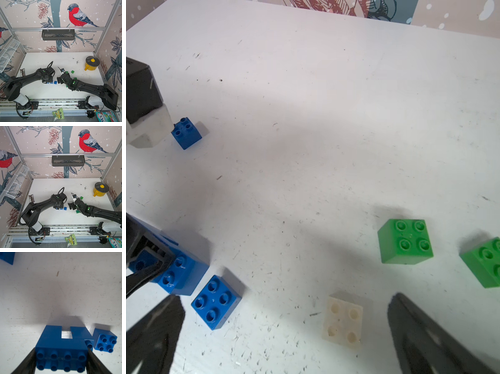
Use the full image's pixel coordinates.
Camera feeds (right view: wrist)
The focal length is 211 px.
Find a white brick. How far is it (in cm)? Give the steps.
Location: (343, 318)
Endpoints: (324, 318), (361, 326)
Span in pixels = √((361 − 324)² + (326 − 318)²) = 38 px
Physical span ≈ 3.1 cm
Depth = focal length × physical span ÷ span in pixels = 211 × 3.1 ÷ 38 = 17.2 cm
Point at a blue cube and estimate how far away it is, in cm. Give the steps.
Location: (216, 301)
Endpoints: (201, 290), (229, 314)
Span in pixels = √((229 − 201)² + (314 − 290)²) = 37 px
Physical span ≈ 3.5 cm
Depth = focal length × physical span ÷ span in pixels = 211 × 3.5 ÷ 37 = 20.0 cm
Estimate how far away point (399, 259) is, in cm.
19.4
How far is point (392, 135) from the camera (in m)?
0.289
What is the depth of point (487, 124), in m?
0.284
